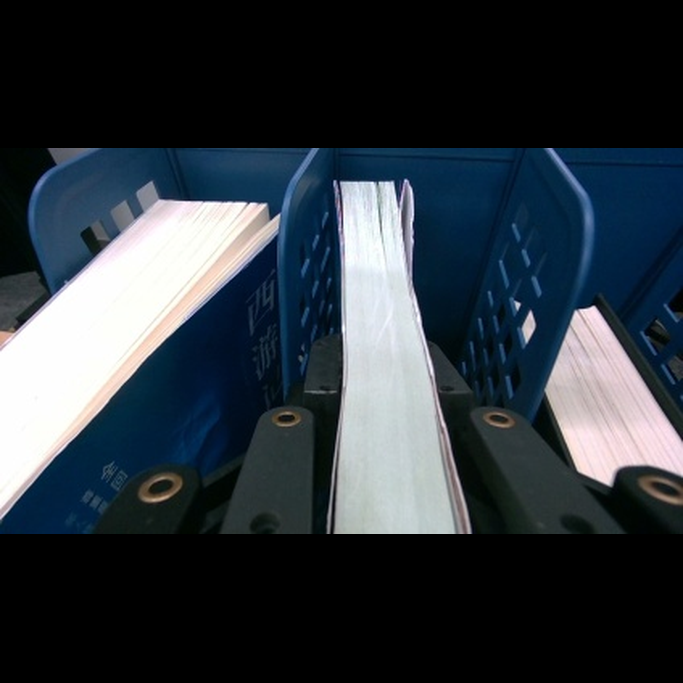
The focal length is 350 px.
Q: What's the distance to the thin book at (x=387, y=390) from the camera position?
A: approximately 7.8 centimetres
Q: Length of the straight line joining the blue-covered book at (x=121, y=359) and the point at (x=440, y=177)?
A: approximately 14.6 centimetres
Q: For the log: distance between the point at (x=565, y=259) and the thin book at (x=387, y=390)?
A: approximately 6.8 centimetres
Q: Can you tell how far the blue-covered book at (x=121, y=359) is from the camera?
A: approximately 9.5 centimetres
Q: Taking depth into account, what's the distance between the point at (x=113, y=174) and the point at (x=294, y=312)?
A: approximately 9.9 centimetres
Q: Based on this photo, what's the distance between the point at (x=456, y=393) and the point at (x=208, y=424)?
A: approximately 10.2 centimetres
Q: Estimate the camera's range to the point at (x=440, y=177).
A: approximately 15.8 centimetres
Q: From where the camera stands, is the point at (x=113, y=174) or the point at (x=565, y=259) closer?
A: the point at (x=565, y=259)
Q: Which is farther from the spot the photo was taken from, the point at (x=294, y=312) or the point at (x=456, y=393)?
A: the point at (x=294, y=312)
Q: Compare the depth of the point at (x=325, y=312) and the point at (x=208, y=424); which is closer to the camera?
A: the point at (x=208, y=424)
